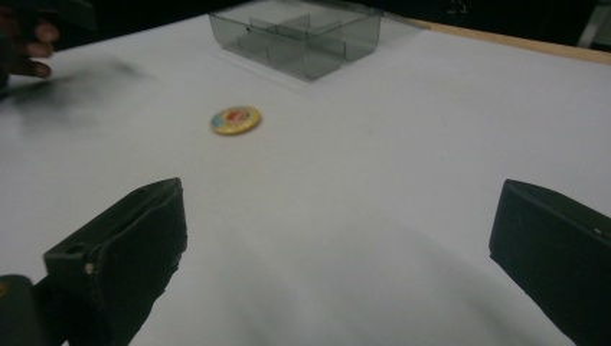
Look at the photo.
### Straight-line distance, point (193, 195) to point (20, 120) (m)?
0.239

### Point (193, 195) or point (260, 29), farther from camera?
point (260, 29)

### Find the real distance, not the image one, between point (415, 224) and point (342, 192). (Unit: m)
0.049

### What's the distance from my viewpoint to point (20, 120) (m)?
0.309

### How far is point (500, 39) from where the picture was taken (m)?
0.387

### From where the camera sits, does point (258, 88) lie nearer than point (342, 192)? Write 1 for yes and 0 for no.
0

